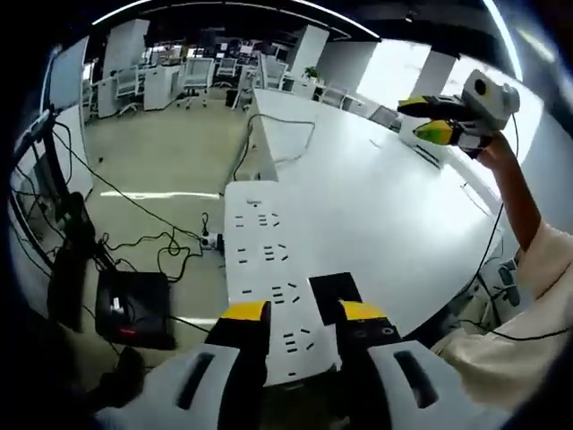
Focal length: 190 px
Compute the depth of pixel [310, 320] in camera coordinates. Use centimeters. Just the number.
14

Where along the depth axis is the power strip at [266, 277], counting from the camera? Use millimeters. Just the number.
156

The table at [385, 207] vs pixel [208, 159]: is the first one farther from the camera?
no

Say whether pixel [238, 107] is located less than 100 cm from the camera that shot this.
no

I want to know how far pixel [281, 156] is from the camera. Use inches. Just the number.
14

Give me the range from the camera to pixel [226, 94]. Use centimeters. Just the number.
363

